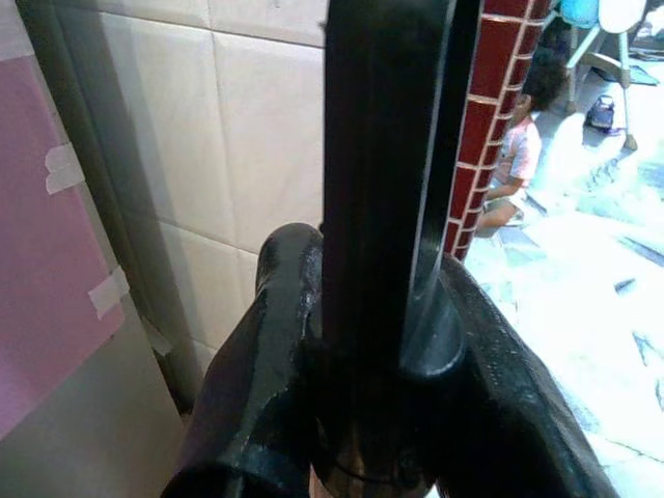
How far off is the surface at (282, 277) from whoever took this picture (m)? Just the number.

0.072

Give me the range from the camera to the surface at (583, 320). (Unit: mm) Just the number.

1011

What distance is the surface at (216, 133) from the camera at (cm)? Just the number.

39.8

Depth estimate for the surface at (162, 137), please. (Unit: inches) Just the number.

17.0

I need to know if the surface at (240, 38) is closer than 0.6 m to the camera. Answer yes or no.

yes

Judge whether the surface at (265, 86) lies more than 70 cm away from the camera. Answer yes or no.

no

